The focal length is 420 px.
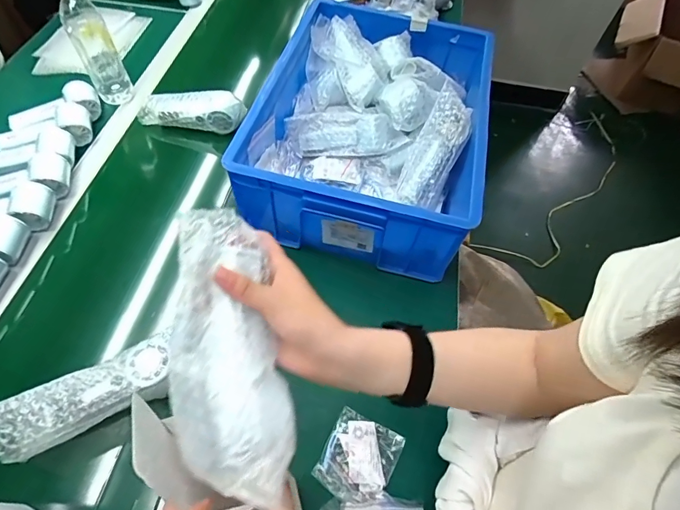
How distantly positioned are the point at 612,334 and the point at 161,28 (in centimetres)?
113.4

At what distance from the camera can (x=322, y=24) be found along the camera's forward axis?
30.41 inches

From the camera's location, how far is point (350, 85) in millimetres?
728

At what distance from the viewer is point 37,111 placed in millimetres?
745

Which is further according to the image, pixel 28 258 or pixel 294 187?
pixel 28 258

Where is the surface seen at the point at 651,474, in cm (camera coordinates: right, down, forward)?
(14.9, 10.5, 20.2)

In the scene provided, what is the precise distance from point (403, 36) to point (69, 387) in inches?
29.90

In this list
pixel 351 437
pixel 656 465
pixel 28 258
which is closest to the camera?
pixel 656 465

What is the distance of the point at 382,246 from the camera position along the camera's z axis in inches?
24.41

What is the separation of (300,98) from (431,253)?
37.9 cm

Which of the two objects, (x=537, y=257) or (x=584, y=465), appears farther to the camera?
(x=537, y=257)

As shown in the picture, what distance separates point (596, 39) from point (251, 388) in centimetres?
222.9

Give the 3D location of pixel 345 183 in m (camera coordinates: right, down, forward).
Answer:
(0.008, -0.119, 0.681)

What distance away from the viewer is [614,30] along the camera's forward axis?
73.45 inches

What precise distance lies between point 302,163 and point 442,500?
0.525 meters

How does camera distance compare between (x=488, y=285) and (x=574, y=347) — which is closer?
(x=574, y=347)

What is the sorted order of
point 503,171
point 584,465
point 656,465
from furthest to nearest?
point 503,171 > point 584,465 > point 656,465

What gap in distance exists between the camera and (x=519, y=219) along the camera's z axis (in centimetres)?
181.5

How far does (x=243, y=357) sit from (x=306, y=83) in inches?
23.38

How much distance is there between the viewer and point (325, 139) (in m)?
0.692

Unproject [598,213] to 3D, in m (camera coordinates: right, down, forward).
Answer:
(1.034, -0.169, 1.672)

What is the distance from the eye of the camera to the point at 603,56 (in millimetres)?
2038

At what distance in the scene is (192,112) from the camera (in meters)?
0.775
